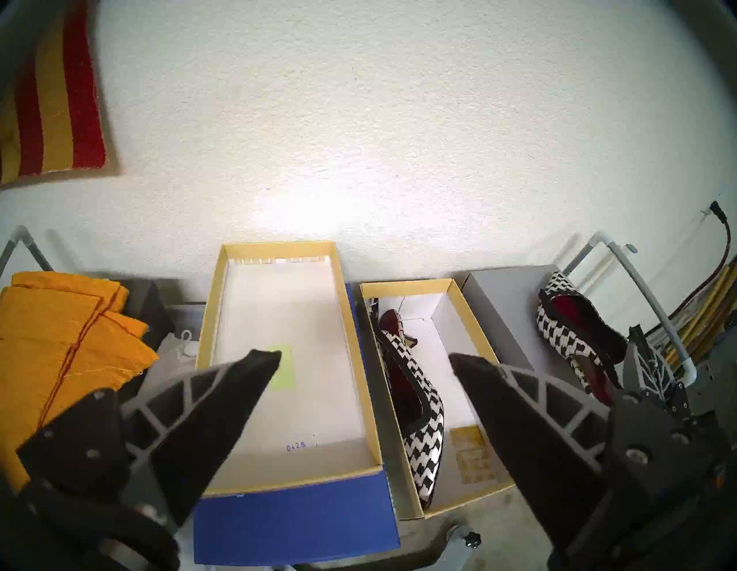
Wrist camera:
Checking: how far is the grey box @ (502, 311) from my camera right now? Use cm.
36 centimetres.
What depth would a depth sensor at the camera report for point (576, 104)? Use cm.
28 centimetres.
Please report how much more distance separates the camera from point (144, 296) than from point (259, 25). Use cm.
11 centimetres.
